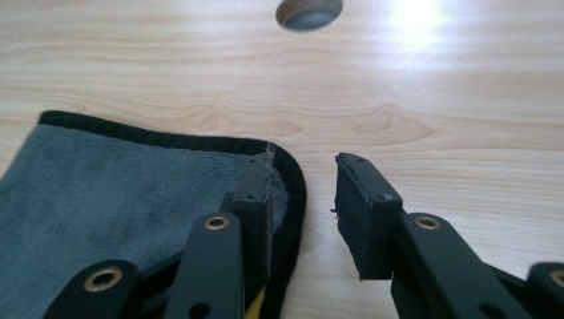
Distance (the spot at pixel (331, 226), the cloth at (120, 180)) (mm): 124
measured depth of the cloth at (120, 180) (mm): 169
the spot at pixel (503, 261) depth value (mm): 114
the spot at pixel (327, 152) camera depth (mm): 154
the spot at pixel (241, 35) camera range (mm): 214
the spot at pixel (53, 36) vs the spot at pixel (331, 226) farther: spot at pixel (53, 36)
